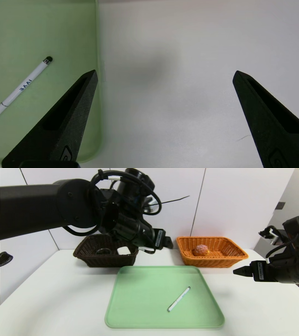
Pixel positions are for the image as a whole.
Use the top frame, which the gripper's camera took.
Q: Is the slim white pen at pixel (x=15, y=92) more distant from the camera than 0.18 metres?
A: yes
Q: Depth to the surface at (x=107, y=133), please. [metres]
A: 0.256 metres
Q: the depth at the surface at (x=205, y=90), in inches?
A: 10.2 inches
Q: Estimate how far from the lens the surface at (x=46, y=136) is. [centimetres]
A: 7.0 centimetres
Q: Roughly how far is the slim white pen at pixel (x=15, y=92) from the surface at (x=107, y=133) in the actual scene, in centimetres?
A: 14.2 centimetres
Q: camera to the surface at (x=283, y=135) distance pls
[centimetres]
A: 6.7 centimetres
